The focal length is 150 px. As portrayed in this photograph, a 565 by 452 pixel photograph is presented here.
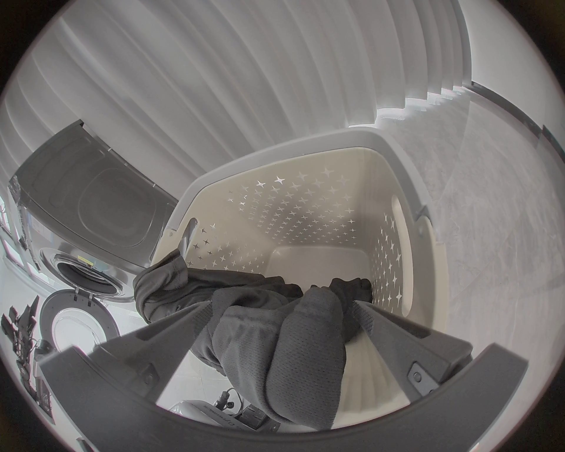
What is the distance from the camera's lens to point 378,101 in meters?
0.582

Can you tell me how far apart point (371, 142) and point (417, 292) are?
0.153m

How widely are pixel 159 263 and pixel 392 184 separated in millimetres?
350

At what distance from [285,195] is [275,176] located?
0.162ft

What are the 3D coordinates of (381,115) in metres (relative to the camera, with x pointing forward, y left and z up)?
(0.635, -0.543, 0.608)

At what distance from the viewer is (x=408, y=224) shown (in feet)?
0.340

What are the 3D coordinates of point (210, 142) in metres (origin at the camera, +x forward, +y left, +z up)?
(0.560, 0.306, 0.351)

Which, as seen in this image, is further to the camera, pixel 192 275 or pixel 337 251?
pixel 337 251

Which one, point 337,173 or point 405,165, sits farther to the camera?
point 337,173

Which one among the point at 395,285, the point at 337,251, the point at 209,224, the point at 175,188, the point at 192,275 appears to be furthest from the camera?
the point at 175,188

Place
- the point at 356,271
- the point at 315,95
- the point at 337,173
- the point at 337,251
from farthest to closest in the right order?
1. the point at 315,95
2. the point at 337,251
3. the point at 356,271
4. the point at 337,173

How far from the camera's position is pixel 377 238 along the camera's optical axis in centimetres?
24.0

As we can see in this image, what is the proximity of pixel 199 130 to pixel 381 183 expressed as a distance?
0.664 metres

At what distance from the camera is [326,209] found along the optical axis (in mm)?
295

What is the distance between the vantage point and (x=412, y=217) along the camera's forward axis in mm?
97

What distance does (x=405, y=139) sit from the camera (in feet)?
1.685

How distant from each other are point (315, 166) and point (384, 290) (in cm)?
20.5

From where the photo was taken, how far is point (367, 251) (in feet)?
1.237

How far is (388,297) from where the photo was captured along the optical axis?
158 millimetres

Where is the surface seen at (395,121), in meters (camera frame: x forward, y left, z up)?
(0.590, -0.593, 0.547)

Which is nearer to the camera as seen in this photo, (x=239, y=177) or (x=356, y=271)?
(x=239, y=177)

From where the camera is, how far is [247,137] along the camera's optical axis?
1.798 ft

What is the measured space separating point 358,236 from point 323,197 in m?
0.155
